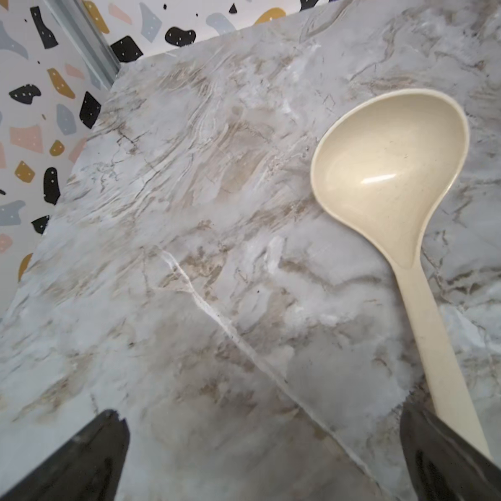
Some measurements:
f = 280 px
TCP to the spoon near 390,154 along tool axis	5.9 in
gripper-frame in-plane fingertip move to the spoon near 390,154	3.6 in to the right, 2.4 in up
